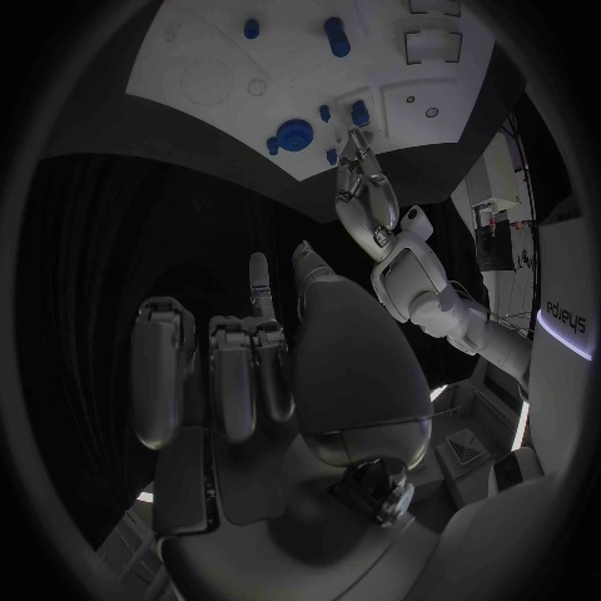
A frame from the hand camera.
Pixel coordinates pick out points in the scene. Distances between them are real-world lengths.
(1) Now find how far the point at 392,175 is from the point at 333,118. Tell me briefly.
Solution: Just about 28.2cm.
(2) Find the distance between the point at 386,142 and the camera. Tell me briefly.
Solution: About 25.0cm.
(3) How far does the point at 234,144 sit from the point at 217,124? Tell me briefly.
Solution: About 5.8cm apart.
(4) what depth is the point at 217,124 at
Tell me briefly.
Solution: The camera is 18.3cm from the point at 217,124.
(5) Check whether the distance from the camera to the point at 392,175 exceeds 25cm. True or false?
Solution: true
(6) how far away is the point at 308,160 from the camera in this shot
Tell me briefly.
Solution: Looks like 32.6cm.
